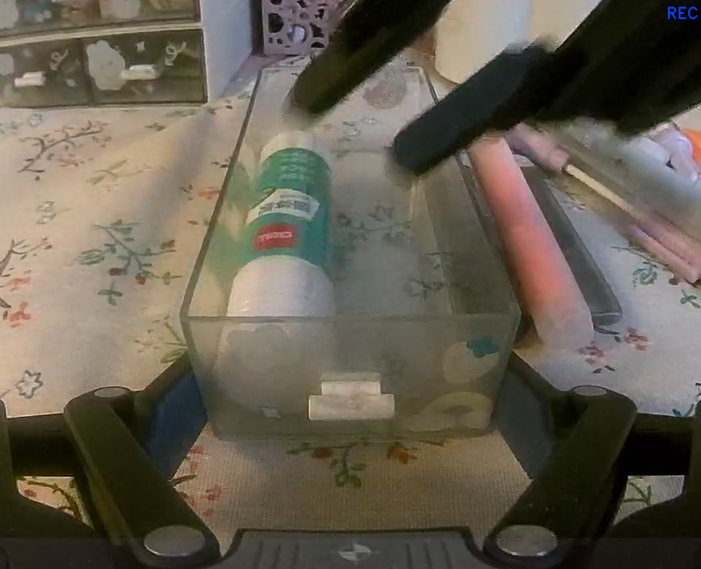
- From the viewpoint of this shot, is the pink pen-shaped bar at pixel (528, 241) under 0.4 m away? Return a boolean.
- True
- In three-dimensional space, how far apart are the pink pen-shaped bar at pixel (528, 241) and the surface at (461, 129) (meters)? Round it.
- Around 0.05 m.
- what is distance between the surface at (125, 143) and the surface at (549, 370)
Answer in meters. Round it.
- Around 0.22 m.
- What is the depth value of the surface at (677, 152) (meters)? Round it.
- Around 0.25 m.
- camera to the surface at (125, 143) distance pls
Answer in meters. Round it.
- Around 0.27 m.
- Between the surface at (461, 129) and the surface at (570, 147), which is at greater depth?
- The surface at (570, 147).
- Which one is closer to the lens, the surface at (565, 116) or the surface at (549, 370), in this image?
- The surface at (565, 116).
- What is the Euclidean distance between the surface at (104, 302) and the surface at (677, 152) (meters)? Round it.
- Around 0.25 m.
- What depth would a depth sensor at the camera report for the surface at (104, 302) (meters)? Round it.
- Around 0.19 m.
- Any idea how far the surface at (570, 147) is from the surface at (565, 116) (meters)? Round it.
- Around 0.11 m.
